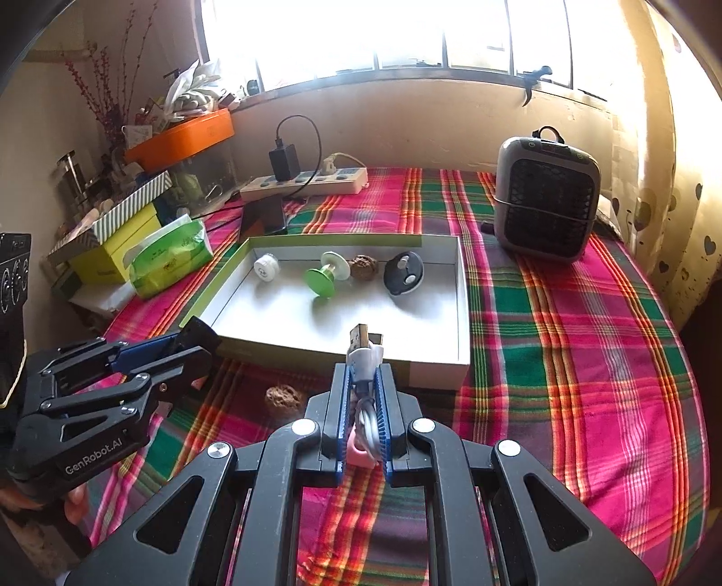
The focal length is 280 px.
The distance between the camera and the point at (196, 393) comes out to 205 millimeters.
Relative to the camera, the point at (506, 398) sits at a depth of 167 millimeters.
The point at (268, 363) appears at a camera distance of 208 millimeters.
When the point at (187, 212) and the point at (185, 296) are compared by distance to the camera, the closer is the point at (185, 296).
